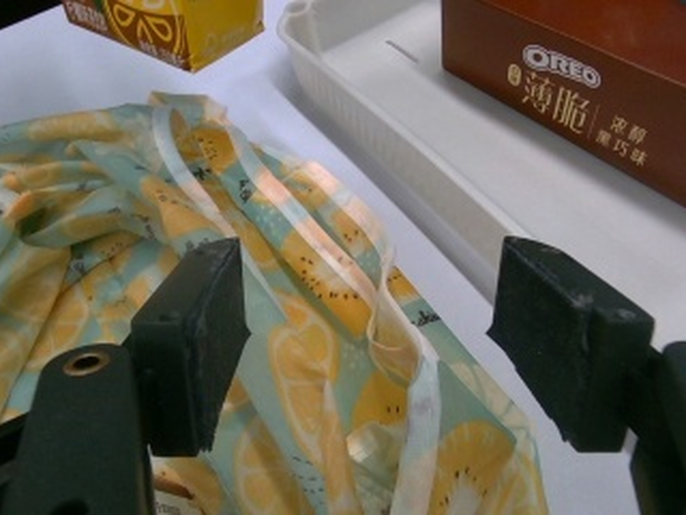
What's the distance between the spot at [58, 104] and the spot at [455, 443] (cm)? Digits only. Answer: 37.0
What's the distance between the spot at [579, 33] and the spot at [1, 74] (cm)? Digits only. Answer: 43.2
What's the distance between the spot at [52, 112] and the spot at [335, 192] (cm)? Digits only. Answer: 27.3
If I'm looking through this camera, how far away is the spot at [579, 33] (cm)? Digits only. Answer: 20.0
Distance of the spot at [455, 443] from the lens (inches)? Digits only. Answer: 4.1
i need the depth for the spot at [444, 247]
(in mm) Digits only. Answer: 219
